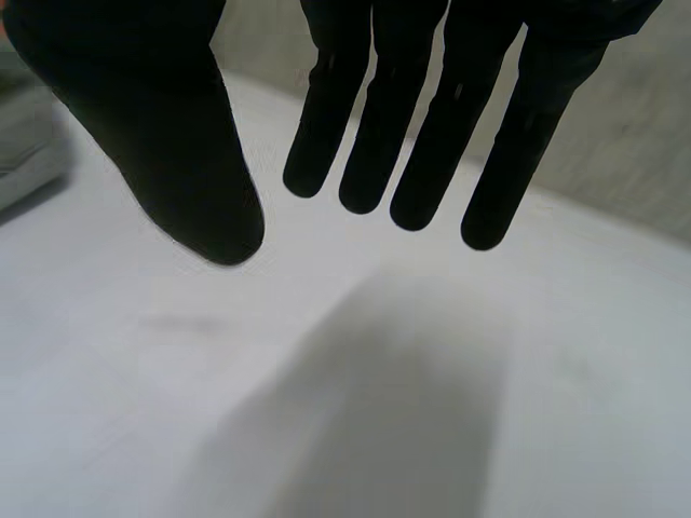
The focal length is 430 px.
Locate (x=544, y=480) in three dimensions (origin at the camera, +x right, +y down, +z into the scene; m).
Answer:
(0.084, 0.094, 0.175)

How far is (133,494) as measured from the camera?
0.434ft

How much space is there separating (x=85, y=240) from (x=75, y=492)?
0.139 m

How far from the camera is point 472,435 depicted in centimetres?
18.6

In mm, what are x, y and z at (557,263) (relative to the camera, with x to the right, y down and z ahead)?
(190, 7, 372)

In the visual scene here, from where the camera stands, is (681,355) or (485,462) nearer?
(485,462)

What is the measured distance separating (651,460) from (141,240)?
0.281 meters

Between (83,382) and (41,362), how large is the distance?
20mm

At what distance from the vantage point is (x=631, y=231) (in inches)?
20.98

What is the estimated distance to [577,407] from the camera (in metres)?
0.218

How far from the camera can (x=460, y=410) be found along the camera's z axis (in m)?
0.197

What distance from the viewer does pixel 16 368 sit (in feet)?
0.524

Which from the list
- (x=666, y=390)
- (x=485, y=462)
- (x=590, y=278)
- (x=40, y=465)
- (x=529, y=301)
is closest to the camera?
(x=40, y=465)

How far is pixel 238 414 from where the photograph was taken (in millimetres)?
166

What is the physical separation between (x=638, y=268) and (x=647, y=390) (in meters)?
0.217

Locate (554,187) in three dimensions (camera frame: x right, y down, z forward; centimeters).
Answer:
(29.0, -9.3, 57.7)

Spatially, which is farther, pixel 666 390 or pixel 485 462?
pixel 666 390

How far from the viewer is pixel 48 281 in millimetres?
199

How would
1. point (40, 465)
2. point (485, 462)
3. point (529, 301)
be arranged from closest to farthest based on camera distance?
point (40, 465), point (485, 462), point (529, 301)

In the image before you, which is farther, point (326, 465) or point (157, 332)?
point (157, 332)

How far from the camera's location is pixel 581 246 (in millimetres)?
429

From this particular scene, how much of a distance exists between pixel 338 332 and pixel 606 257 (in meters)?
0.332

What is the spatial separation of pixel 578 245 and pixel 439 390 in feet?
0.993
